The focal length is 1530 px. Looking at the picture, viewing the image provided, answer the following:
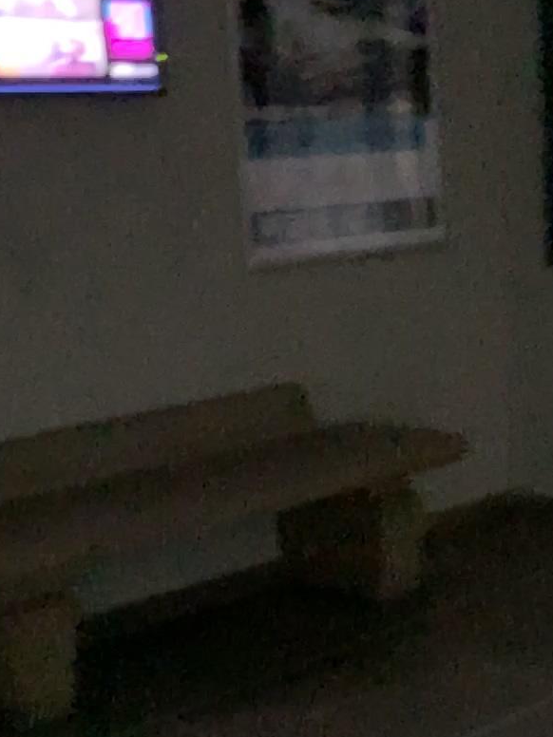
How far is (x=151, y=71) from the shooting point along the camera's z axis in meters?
4.30

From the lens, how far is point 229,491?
4.01 m

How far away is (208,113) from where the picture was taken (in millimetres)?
4484

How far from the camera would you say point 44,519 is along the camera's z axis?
378 centimetres

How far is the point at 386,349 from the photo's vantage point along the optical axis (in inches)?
196

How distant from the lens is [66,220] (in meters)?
4.18
